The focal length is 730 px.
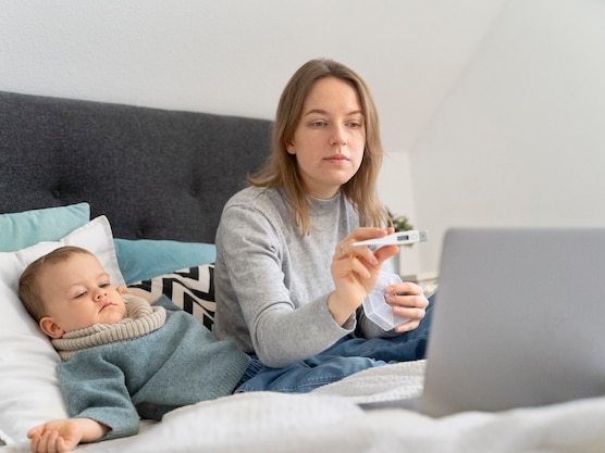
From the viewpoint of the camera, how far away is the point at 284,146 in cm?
165

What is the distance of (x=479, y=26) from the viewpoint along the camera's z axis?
2.92 m

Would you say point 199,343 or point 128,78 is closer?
point 199,343

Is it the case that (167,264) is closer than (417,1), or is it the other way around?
(167,264)

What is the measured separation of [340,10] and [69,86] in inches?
37.8

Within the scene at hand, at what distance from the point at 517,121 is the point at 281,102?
154 cm

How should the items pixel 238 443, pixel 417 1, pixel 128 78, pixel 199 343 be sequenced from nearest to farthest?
pixel 238 443 < pixel 199 343 < pixel 128 78 < pixel 417 1

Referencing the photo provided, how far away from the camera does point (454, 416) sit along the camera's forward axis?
74 cm

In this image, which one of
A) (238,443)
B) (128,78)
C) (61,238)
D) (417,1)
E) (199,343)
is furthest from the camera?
(417,1)

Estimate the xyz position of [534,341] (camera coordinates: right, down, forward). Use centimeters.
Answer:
(26, 13, 84)

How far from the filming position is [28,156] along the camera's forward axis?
1.84m

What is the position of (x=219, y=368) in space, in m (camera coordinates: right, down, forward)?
(-0.16, 0.27, 1.37)

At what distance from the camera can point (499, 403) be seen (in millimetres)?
862

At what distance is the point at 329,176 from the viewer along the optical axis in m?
1.57

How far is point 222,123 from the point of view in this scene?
2285 mm

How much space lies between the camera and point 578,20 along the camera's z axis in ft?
8.90

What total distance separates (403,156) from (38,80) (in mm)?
1744

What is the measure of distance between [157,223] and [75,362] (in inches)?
31.9

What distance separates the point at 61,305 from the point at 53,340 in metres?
0.08

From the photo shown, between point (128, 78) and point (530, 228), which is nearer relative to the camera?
point (530, 228)

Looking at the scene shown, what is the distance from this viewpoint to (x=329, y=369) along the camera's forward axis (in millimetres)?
1286

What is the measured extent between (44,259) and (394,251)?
27.4 inches

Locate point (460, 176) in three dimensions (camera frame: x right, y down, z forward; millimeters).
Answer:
(678, -214, 3143)
